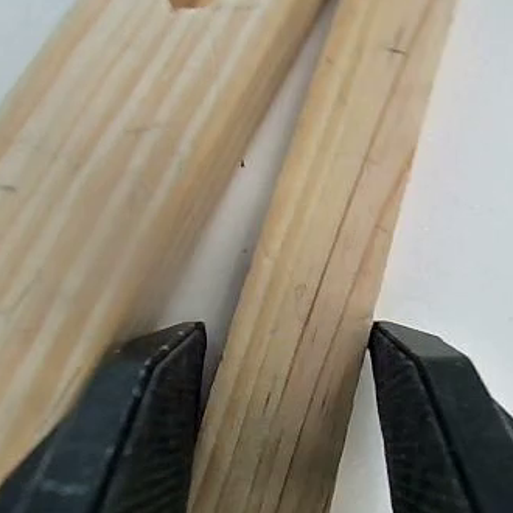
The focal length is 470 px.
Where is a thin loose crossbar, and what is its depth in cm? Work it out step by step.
Pixel: (331, 196)
Edge pixels: (267, 212), (391, 243)
Apparent size = sqrt((391 - 267)^2 + (243 - 212)^2) = 128 px
Physical size ≈ 2.7 cm
Depth = focal length * physical size / apparent size = 470 * 2.7 / 128 = 9.9 cm
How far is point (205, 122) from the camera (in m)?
0.096
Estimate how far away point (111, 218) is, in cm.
9.0
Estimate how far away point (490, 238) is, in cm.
11.2
